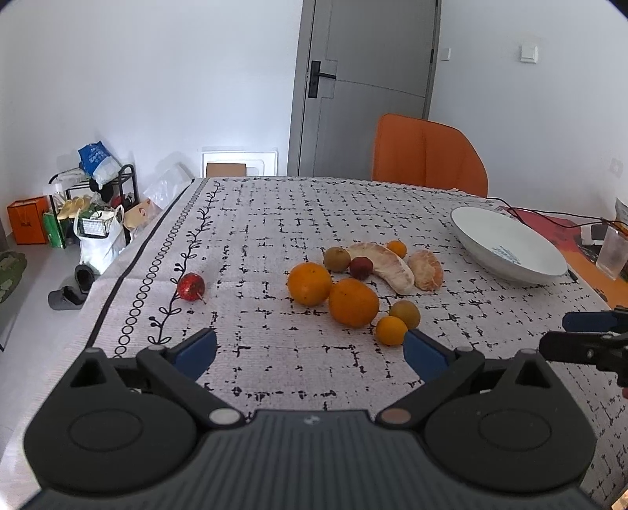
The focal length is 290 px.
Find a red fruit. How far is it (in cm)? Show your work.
Position in the image: (191, 286)
Edges: (190, 272), (190, 301)
Apparent span = 301 - 272 = 29 px
Actual span ≈ 2.5 cm
Distance = focal length × actual span / apparent span = 290 × 2.5 / 29 = 25.0 cm
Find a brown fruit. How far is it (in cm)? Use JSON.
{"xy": [405, 314], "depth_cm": 23.6}
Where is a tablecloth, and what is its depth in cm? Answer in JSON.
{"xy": [275, 243], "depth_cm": 33.8}
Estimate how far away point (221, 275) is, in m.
0.282
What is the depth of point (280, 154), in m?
1.726
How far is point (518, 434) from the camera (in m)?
0.044
